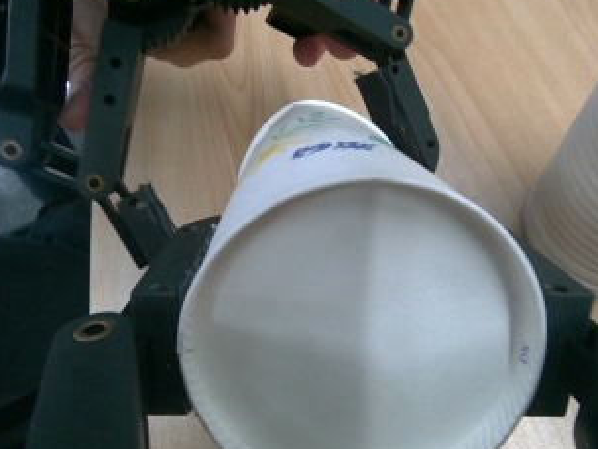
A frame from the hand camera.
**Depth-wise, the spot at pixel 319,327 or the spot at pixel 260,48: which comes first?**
The spot at pixel 319,327.

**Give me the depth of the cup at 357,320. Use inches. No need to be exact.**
3 in.

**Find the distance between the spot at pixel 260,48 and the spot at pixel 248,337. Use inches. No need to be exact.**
10 in.

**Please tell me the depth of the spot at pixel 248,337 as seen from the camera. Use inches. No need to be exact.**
3 in.

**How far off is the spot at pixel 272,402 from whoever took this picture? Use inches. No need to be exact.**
3 in.

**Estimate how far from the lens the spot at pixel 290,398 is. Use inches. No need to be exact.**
3 in.

